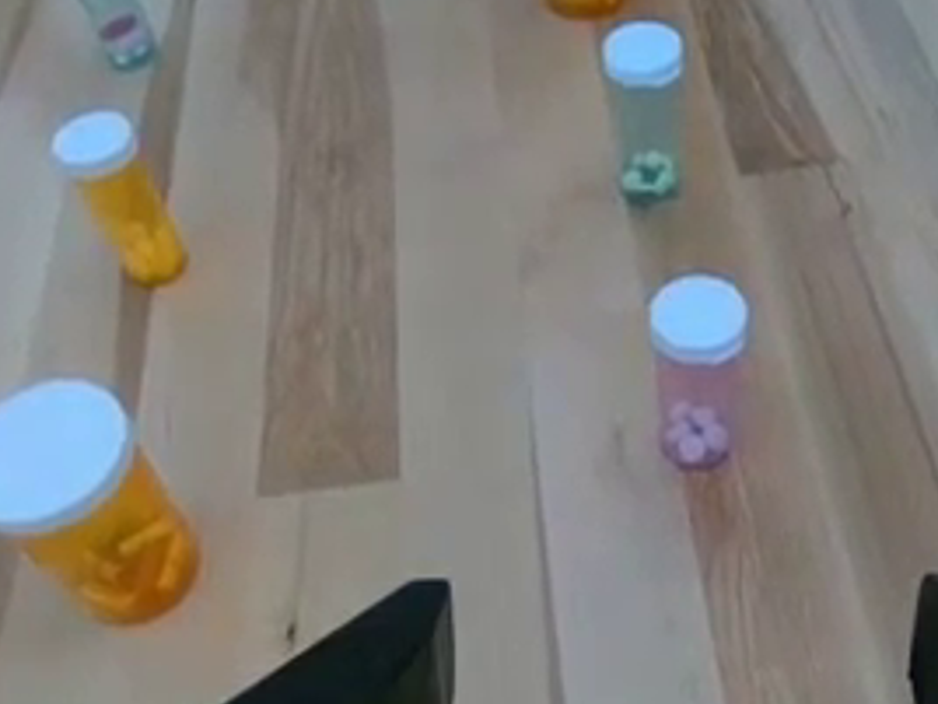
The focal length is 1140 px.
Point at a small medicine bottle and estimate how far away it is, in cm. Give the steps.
Location: (57, 485)
Edges: (31, 556), (138, 449)
Span in the image = sqrt((138 - 31)^2 + (556 - 449)^2) = 151 px
Actual span ≈ 4.1 cm
Distance from the camera = focal length * actual span / span in the image = 1140 * 4.1 / 151 = 31.0 cm
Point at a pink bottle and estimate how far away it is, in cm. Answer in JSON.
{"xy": [701, 320], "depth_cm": 31.1}
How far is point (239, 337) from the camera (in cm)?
40.3
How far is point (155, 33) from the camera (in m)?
0.515
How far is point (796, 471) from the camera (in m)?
0.353
